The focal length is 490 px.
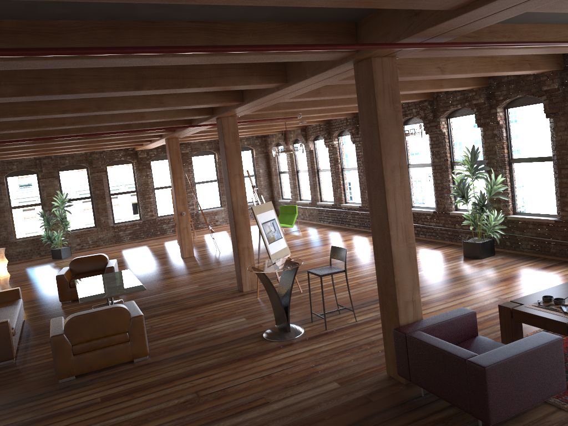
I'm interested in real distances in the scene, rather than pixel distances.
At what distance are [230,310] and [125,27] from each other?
16.8 feet

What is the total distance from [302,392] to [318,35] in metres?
3.33

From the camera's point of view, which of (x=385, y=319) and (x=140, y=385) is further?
(x=140, y=385)

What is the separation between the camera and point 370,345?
223 inches

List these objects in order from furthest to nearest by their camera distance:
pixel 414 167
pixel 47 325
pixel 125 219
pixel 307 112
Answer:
pixel 125 219, pixel 414 167, pixel 307 112, pixel 47 325

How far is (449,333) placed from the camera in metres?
4.58

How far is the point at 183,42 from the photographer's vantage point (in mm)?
3720

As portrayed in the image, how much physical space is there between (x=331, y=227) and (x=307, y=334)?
28.3 feet

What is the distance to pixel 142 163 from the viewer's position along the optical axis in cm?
1680

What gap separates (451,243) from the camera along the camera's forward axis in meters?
10.5

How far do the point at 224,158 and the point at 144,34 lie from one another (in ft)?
16.3

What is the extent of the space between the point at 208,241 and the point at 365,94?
11.2 m

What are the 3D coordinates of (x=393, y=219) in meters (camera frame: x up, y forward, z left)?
(-0.28, 4.57, -1.02)

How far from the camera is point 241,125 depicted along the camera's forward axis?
11.7 m

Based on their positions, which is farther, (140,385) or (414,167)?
(414,167)

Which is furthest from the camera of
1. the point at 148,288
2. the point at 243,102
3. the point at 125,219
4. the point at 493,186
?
the point at 125,219

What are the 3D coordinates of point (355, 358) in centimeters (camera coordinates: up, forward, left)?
(-184, 538, -79)

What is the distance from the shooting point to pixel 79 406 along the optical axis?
501cm

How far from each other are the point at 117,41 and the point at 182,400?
3447 mm

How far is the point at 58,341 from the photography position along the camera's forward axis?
5635mm

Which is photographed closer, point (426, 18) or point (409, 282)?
point (426, 18)

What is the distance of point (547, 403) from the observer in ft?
13.3

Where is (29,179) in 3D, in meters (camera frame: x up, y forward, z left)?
(0.34, 15.58, 8.06)
